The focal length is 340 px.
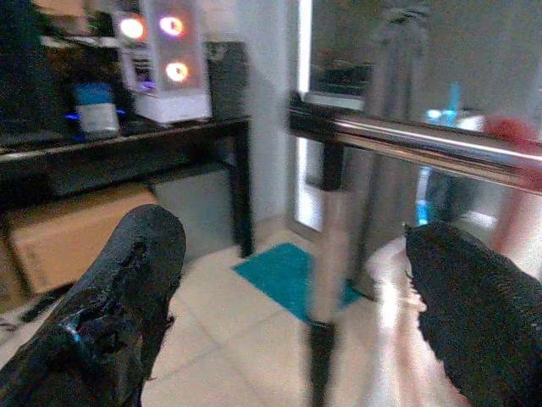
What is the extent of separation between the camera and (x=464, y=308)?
0.074 meters

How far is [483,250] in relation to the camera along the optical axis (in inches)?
3.05

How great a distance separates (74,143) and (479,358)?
3.960 ft

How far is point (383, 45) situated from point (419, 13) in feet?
0.431

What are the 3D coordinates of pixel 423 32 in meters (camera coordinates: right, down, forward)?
(0.434, -0.483, 0.980)

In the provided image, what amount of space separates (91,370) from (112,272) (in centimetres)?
1.7

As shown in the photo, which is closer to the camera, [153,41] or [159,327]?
[159,327]

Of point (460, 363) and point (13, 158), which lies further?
point (13, 158)

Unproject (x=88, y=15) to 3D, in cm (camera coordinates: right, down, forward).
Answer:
(-61.6, -62.3, 114.7)

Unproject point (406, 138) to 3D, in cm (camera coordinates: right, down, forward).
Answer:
(7.7, -3.6, 19.8)

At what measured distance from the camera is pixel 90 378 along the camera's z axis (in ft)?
0.200

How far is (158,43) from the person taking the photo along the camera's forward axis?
3.697ft

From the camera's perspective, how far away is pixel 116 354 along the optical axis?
62 mm

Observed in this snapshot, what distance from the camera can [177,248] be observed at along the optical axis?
8.8cm

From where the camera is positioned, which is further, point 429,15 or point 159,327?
point 429,15

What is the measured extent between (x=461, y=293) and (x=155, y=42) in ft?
4.099

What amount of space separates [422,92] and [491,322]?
104.9 cm

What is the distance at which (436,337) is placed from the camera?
3.27 inches

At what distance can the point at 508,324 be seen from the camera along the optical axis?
0.064m

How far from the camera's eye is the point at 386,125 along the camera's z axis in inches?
8.26
